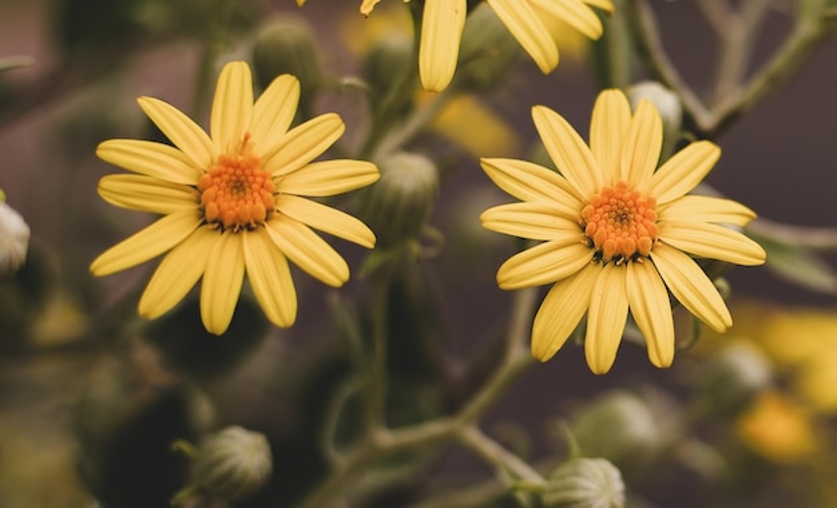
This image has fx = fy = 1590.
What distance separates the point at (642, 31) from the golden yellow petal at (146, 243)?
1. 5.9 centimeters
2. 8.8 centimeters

2.

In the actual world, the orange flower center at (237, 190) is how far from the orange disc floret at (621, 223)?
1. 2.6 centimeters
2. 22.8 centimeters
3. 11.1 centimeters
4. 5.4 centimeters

4.

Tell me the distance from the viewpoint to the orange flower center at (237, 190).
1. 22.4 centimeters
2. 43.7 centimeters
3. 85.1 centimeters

1.

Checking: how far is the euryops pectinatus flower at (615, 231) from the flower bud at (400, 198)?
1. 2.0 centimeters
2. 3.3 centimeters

2.

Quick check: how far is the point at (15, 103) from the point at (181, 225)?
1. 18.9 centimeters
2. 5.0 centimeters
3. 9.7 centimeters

3.

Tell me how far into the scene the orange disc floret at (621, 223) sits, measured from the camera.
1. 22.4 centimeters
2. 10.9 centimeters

1.

